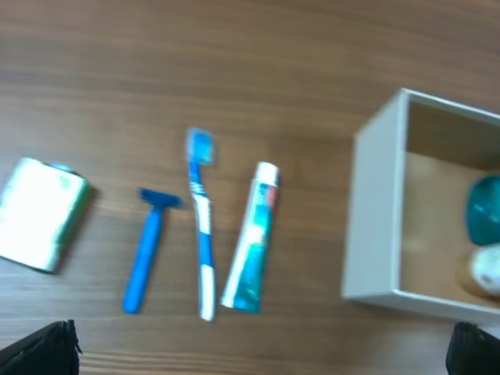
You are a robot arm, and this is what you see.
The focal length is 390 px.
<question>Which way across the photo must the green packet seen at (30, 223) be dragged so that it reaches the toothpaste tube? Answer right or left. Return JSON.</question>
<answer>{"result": "right"}</answer>
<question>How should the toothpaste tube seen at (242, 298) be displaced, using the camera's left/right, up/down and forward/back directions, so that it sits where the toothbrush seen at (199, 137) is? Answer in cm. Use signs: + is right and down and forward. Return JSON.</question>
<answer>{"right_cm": -4.6, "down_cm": -15.6, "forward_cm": 3.3}</answer>
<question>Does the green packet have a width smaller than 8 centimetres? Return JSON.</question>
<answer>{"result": true}</answer>
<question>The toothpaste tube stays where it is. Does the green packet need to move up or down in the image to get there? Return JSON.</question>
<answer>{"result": "down"}</answer>
